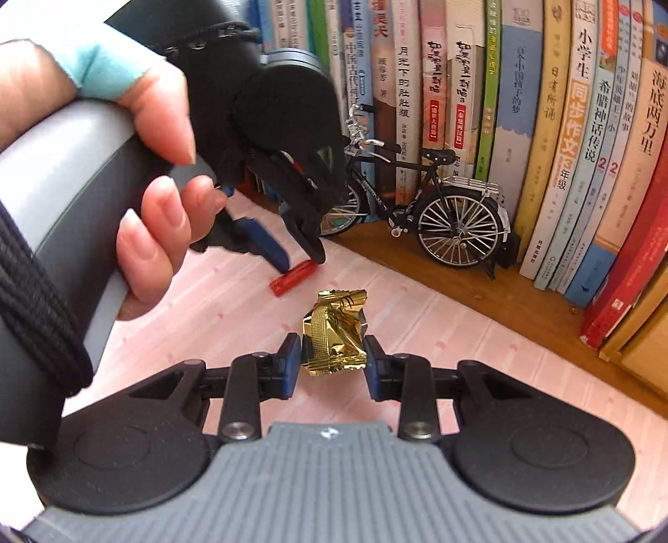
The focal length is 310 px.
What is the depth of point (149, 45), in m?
0.07
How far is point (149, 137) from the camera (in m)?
0.07
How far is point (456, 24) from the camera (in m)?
0.14
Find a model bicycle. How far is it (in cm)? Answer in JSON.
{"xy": [458, 219], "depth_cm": 21.3}
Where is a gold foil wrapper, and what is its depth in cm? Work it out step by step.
Location: (335, 325)
Endpoints: (303, 332), (365, 332)
Span in the image = 365 - 303 = 62 px
Actual span ≈ 2.9 cm
Distance from the camera = focal length * actual span / span in the image = 310 * 2.9 / 62 = 14.5 cm
